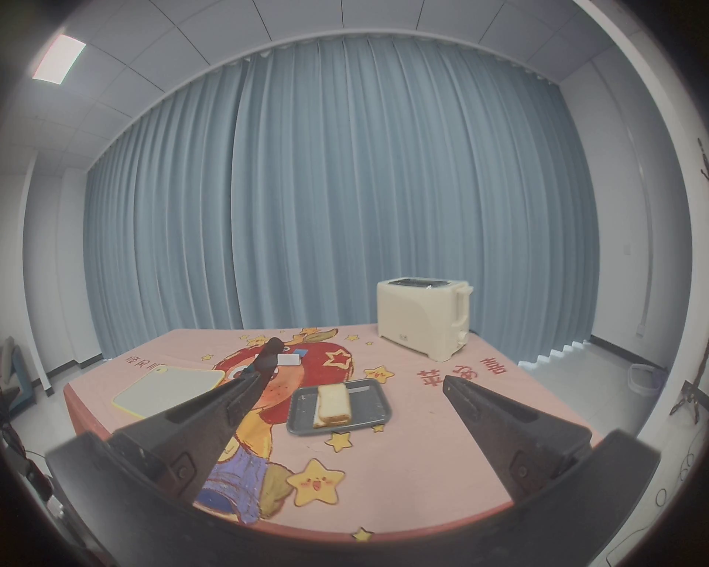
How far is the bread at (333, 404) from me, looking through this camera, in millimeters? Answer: 264
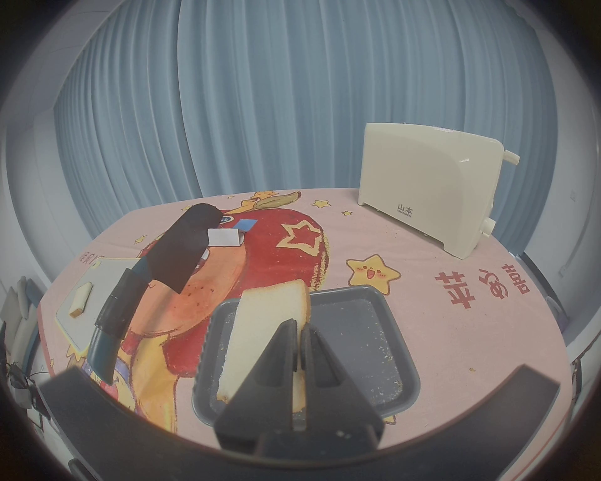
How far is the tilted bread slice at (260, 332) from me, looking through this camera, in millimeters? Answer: 92
